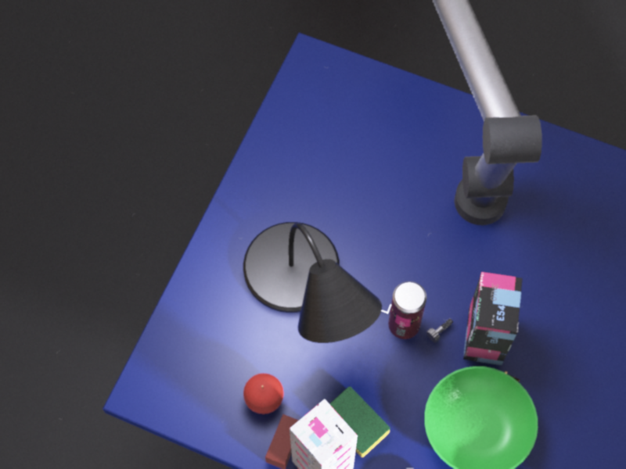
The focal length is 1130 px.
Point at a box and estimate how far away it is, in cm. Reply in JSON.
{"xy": [281, 443], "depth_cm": 176.8}
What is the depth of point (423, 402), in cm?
183.2
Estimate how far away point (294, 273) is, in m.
1.907
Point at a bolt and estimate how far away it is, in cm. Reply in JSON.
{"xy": [436, 332], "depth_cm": 185.6}
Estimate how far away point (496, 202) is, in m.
1.941
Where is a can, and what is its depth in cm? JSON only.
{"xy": [407, 309], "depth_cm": 175.6}
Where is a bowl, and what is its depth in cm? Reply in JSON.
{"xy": [480, 420], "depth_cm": 181.5}
